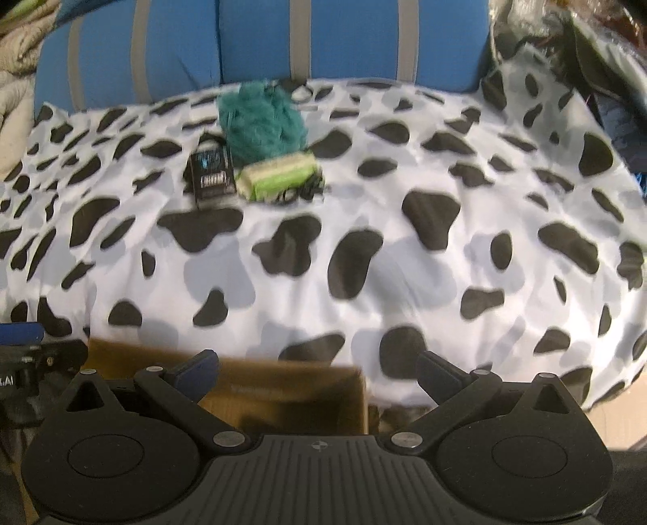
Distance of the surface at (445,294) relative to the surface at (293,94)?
About 496mm
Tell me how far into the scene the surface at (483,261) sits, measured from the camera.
About 284mm
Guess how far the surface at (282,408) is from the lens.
About 337mm
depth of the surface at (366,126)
About 435mm
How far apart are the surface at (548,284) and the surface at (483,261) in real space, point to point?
About 84mm
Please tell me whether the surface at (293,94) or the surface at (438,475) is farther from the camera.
The surface at (293,94)
